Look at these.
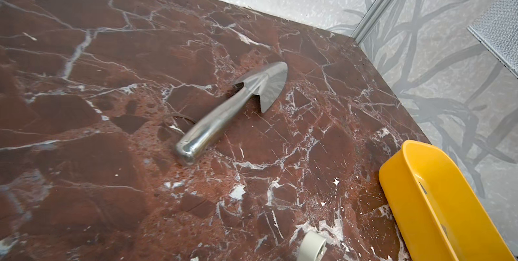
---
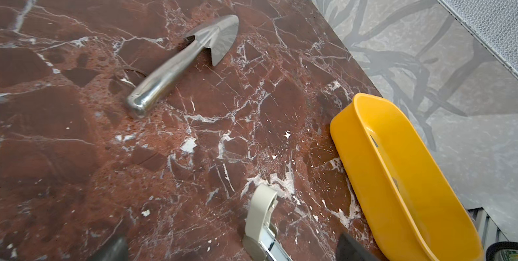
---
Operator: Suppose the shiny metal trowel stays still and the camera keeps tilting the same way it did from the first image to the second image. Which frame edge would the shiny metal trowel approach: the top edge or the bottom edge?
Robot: The top edge
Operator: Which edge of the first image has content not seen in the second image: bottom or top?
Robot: Top
